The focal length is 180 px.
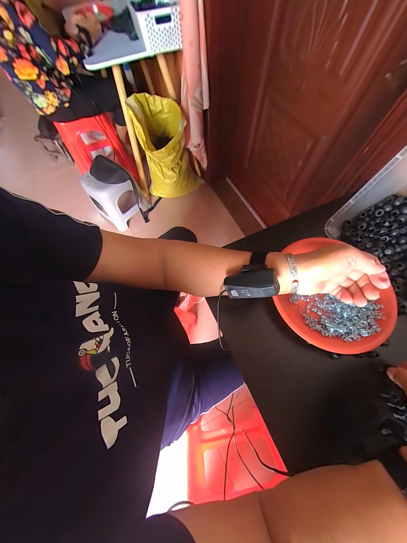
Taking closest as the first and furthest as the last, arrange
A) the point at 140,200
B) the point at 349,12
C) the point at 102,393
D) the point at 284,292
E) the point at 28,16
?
the point at 102,393 → the point at 284,292 → the point at 349,12 → the point at 28,16 → the point at 140,200

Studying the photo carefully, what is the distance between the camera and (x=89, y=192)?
1076mm

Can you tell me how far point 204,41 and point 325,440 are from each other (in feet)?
4.132

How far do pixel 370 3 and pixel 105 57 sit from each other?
3.040 feet

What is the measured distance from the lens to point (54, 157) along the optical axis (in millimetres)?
1482

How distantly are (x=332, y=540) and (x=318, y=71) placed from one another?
104.5cm

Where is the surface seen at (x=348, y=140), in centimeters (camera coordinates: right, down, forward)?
(49.0, -44.4, 60.4)

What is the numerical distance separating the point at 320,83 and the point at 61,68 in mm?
1045

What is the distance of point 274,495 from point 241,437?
0.612 metres

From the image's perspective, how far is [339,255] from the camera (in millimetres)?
223

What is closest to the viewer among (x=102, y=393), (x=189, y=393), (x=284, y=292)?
(x=102, y=393)

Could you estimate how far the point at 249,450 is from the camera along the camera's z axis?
0.652m

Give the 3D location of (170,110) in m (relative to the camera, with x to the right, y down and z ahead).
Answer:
(-0.185, -0.903, 1.001)

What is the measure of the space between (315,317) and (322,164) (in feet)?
2.351

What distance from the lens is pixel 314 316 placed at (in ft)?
0.998

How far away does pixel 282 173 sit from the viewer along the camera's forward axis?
0.955 m

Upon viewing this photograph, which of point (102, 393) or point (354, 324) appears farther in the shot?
point (354, 324)

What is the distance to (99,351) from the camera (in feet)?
0.649

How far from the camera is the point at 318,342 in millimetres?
273

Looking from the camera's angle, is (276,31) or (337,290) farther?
(276,31)

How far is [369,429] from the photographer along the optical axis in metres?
0.209

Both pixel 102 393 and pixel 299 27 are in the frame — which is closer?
pixel 102 393

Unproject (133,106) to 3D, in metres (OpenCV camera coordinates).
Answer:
(-0.331, -0.784, 0.845)
